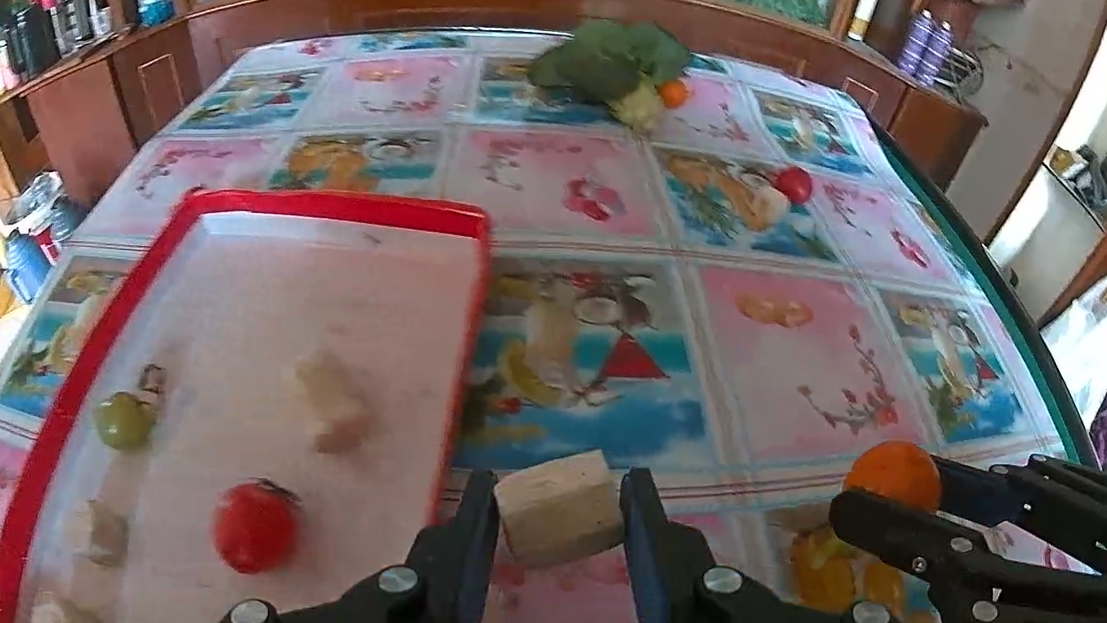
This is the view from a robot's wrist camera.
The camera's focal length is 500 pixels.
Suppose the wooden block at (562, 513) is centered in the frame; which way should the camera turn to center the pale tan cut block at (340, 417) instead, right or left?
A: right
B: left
B
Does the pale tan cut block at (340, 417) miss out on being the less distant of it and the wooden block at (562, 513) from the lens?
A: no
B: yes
B
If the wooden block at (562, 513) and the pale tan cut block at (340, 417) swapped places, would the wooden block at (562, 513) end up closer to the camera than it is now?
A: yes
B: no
B
